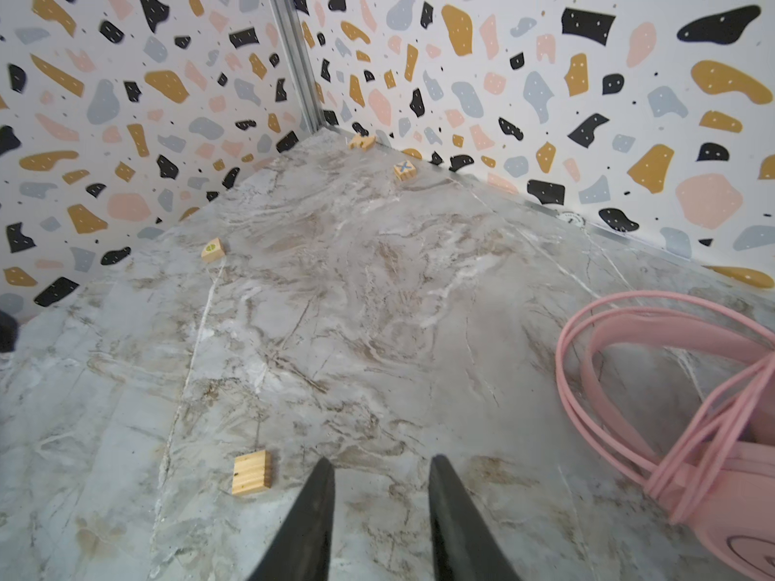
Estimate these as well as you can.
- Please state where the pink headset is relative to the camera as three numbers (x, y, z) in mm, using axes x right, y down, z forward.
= (218, 114, 185)
